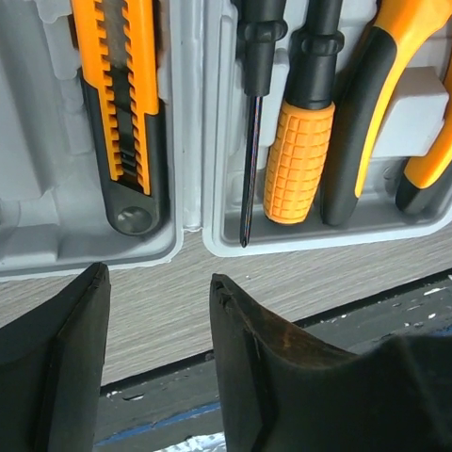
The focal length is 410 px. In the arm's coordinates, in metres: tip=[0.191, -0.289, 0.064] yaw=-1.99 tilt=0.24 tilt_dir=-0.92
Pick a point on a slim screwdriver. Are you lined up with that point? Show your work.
Slim screwdriver: at (262, 24)
Where the gripper would land: (150, 227)
Error right in the image ~ 0.035 m
Error up in the image ~ 0.080 m
Image right, in the arm's axes = (cos(yaw), sin(yaw)) = (cos(-1.99), sin(-1.99)) = (-0.407, -0.913)
Image up, in the arm's axes = (-sin(yaw), cos(yaw)) = (0.913, -0.407)
Move = error right * image right + error up * image up = 0.035 * (-0.407, -0.913) + 0.080 * (0.913, -0.407) = (0.059, -0.065) m
New position = tip + move = (0.191, -0.289) + (0.059, -0.065) = (0.250, -0.354) m
Length of the move = sqrt(0.059**2 + (-0.065)**2) = 0.088 m
Lined up (within 0.02 m)? 0.088 >= 0.02, so no
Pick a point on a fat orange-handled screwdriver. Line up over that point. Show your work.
Fat orange-handled screwdriver: at (298, 151)
Where the gripper would land: (150, 227)
Error right in the image ~ 0.057 m
Error up in the image ~ 0.035 m
Image right, in the arm's axes = (cos(yaw), sin(yaw)) = (cos(-1.99), sin(-1.99)) = (-0.407, -0.913)
Image up, in the arm's axes = (-sin(yaw), cos(yaw)) = (0.913, -0.407)
Move = error right * image right + error up * image up = 0.057 * (-0.407, -0.913) + 0.035 * (0.913, -0.407) = (0.009, -0.066) m
New position = tip + move = (0.191, -0.289) + (0.009, -0.066) = (0.200, -0.355) m
Length of the move = sqrt(0.009**2 + (-0.066)**2) = 0.067 m
Lined up before the move (within 0.02 m)? 0.067 >= 0.02, so no
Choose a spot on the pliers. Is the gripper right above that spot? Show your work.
Pliers: at (409, 21)
Where the gripper would land: (150, 227)
Error right in the image ~ 0.082 m
Error up in the image ~ 0.080 m
Image right, in the arm's axes = (cos(yaw), sin(yaw)) = (cos(-1.99), sin(-1.99)) = (-0.407, -0.913)
Image up, in the arm's axes = (-sin(yaw), cos(yaw)) = (0.913, -0.407)
Move = error right * image right + error up * image up = 0.082 * (-0.407, -0.913) + 0.080 * (0.913, -0.407) = (0.040, -0.107) m
New position = tip + move = (0.191, -0.289) + (0.040, -0.107) = (0.231, -0.396) m
Length of the move = sqrt(0.040**2 + (-0.107)**2) = 0.114 m
Lined up (within 0.02 m)? 0.114 >= 0.02, so no
